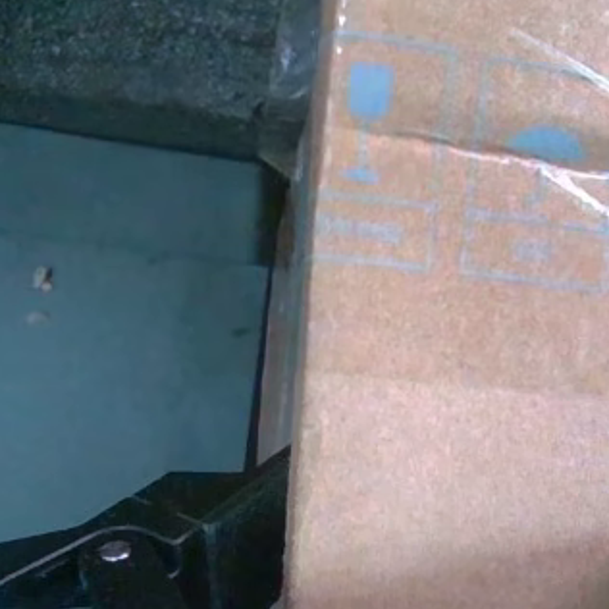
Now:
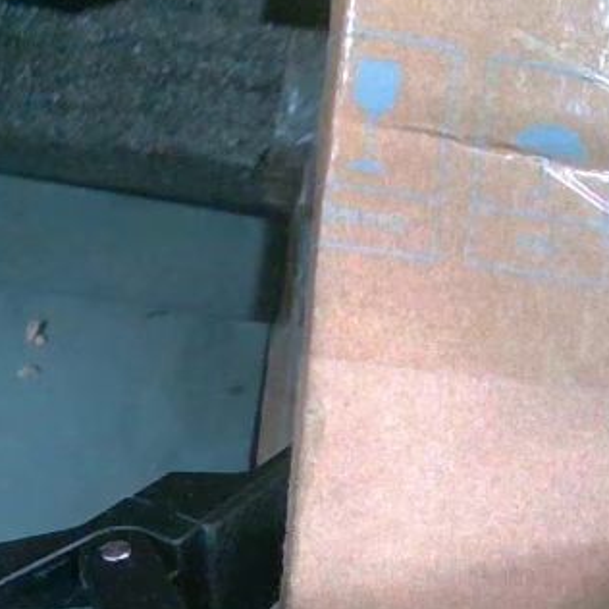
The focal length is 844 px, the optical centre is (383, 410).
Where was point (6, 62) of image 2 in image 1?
[8, 16]
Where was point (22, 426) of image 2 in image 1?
[33, 370]
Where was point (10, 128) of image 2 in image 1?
[14, 80]
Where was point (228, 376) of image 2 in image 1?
[229, 319]
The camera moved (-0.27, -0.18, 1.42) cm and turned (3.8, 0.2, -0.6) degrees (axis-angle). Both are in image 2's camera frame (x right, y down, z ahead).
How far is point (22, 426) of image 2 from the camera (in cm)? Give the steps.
Same point in image 1: (33, 370)
Lens distortion: small
Corrected for the turn = (33, 370) rotated by (-3.8, -0.2, 0.6) degrees = (30, 422)
Disparity in x = 30 - 22 = 8 px, too small to triangulate
Depth by eye ≈ 33.5 cm
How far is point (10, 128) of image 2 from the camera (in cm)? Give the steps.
Same point in image 1: (14, 80)
Lens distortion: small
Corrected for the turn = (14, 80) rotated by (-3.8, -0.2, 0.6) degrees = (22, 139)
Disparity in x = 22 - 10 = 12 px
Pixels from centre = 22 - 383 = -361 px
Depth = (focal length · move right - pixels from centre · move ahead) / disparity = (844 · (-0.27) - (-361) · 1.42) / 12 = (-227.88 - (-512.62)) / 12 = 284.74 / 12 = 23.7 cm
